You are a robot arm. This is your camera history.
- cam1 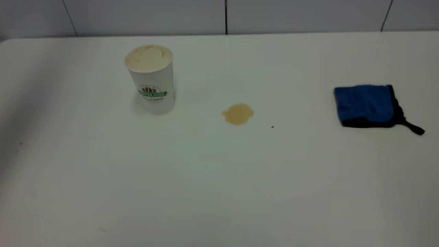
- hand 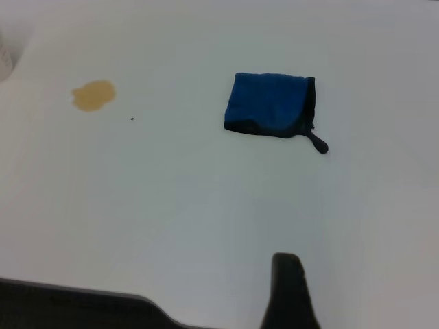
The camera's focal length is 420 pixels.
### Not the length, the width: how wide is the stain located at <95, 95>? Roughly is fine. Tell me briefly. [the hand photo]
Maybe 6 cm.

